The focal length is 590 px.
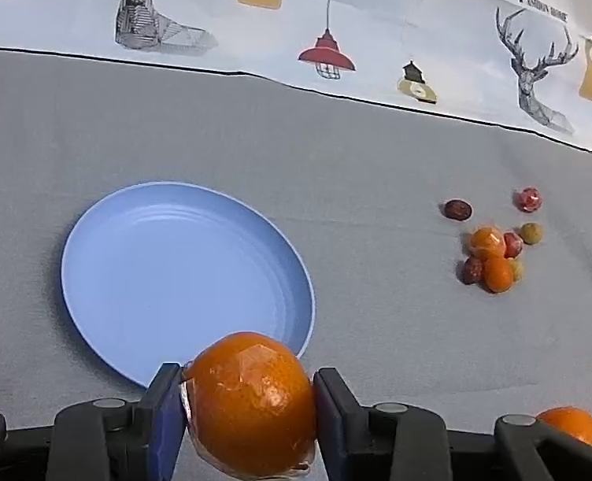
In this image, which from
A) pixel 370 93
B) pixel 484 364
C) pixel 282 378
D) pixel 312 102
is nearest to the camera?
pixel 282 378

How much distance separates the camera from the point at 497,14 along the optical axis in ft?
2.626

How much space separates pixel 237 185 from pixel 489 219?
0.988ft

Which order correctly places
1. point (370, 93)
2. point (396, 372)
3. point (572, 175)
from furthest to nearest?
1. point (572, 175)
2. point (370, 93)
3. point (396, 372)

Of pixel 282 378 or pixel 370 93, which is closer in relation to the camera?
pixel 282 378

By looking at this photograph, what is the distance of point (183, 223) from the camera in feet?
1.568

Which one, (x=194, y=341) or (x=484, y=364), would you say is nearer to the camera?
(x=194, y=341)

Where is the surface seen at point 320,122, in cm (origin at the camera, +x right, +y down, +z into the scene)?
(2.9, -13.3, 65.1)

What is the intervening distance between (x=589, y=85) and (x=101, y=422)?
1.022 metres

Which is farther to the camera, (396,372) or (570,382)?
(570,382)

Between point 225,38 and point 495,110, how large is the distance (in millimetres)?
408

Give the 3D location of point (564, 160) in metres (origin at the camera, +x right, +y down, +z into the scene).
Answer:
(0.408, -0.120, 0.817)

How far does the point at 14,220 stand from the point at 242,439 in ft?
1.214

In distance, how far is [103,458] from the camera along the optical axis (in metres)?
0.080

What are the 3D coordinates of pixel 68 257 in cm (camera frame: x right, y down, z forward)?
(-16.3, 1.2, 39.9)

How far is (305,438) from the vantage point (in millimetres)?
132

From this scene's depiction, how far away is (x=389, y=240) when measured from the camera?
57.2cm

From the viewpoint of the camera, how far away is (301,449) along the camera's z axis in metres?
0.132

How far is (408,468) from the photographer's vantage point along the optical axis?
8.1cm

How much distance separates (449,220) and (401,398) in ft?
0.782

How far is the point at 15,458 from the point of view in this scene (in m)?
0.085

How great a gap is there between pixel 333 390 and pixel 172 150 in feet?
1.471

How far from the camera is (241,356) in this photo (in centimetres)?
13.6
